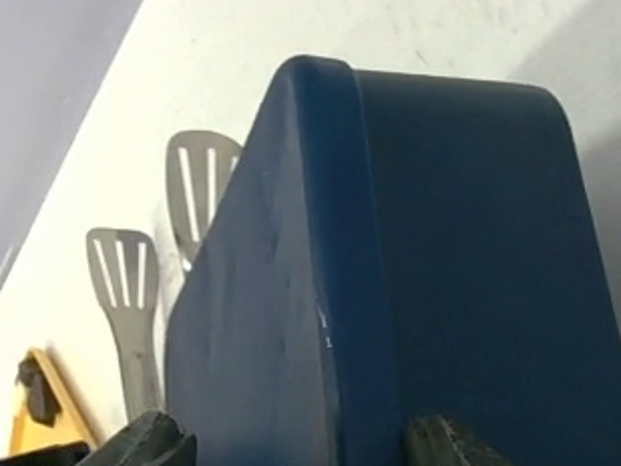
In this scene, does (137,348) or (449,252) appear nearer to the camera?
(449,252)

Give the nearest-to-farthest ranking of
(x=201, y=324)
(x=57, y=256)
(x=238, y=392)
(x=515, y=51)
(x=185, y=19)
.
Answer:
1. (x=238, y=392)
2. (x=201, y=324)
3. (x=515, y=51)
4. (x=185, y=19)
5. (x=57, y=256)

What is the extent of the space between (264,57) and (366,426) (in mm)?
326

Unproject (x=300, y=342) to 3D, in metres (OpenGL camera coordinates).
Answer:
(-0.002, -0.020, -0.154)

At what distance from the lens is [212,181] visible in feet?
1.386

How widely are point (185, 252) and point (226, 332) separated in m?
0.209

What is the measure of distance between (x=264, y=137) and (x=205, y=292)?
0.060 meters

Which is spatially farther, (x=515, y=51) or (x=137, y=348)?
(x=137, y=348)

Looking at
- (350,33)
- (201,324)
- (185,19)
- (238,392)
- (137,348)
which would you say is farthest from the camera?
(185,19)

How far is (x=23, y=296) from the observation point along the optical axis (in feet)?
2.731

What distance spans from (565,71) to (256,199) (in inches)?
4.70

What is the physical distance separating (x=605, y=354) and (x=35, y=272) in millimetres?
721

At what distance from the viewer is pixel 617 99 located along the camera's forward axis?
0.792 ft

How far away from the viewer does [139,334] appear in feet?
1.655

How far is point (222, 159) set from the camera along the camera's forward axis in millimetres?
428

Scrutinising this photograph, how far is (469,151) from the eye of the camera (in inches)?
6.81

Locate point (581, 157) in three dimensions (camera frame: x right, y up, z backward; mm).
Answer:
(77, 21, -250)

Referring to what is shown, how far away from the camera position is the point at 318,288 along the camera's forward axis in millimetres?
149

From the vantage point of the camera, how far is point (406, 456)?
135 mm

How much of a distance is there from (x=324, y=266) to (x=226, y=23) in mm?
359

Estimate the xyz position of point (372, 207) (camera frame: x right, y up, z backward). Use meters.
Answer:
(0.011, 0.004, -0.157)

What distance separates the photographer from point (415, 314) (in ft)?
0.501

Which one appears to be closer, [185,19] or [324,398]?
[324,398]
